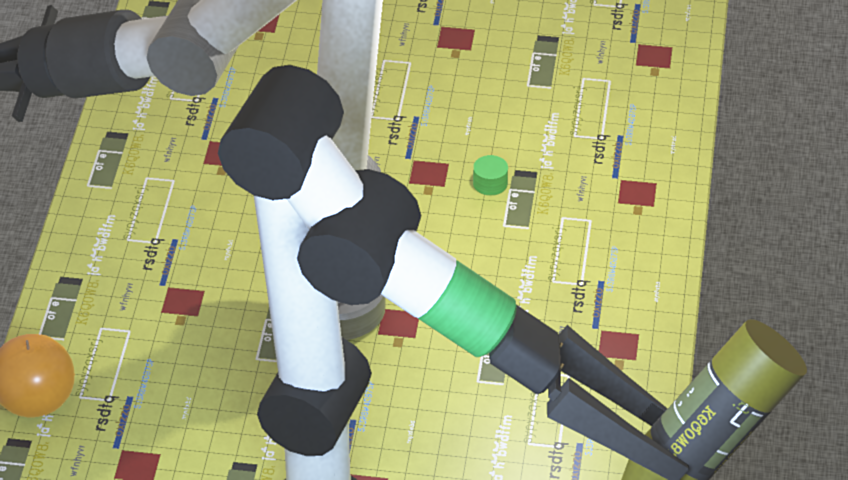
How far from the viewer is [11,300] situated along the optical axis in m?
3.71

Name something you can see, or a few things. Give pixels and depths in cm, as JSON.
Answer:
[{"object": "cylinder", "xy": [490, 175], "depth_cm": 270.7}]

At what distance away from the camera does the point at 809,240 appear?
12.411ft

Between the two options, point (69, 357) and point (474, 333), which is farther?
point (69, 357)

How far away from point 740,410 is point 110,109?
0.91 m

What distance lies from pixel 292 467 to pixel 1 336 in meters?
1.39

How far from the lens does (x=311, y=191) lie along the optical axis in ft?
6.83

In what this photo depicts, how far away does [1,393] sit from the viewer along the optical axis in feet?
8.14

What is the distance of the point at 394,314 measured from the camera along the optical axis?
2607mm

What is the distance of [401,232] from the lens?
209.2 cm

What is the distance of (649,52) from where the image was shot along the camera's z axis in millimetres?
2868

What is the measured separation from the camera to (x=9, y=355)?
97.65 inches

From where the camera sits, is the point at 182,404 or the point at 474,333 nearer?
the point at 474,333

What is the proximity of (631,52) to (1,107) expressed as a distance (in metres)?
1.37

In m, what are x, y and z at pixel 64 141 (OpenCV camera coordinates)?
(-0.499, -0.137, 3.923)

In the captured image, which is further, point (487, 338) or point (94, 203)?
point (94, 203)

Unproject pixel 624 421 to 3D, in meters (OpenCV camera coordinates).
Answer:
(0.151, 0.137, 2.127)

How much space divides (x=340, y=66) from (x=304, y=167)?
0.31 m
